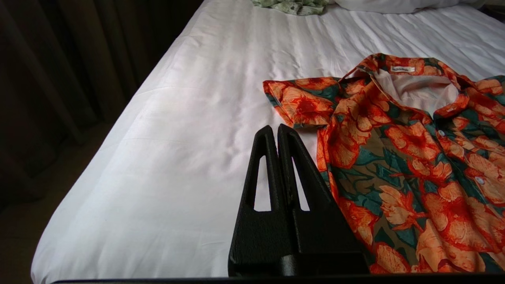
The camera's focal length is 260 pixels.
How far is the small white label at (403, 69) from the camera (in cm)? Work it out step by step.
True size ~ 6.0 cm
Edges: (391, 69), (415, 69)
Apparent size = 415 - 391 = 24 px
Distance = focal length * true size / apparent size = 260 * 6.0 / 24 = 65.0 cm
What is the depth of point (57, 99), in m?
1.01
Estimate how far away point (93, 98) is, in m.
1.33
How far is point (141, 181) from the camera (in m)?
0.31
